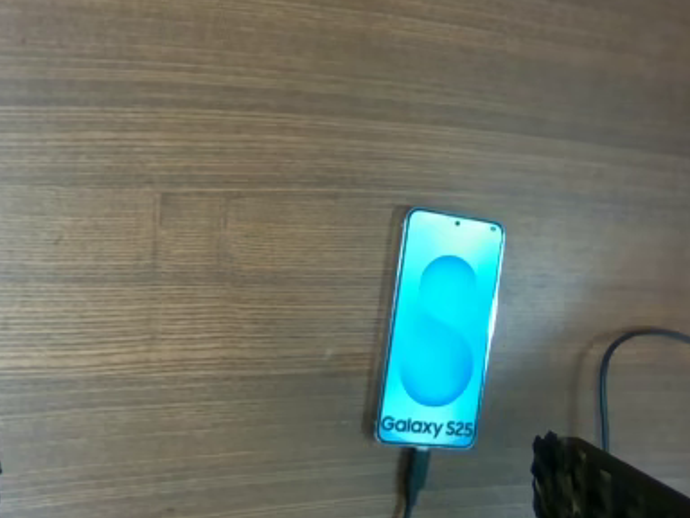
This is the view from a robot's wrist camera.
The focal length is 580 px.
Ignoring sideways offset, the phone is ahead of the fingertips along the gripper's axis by 240 millimetres.
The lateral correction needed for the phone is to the right.
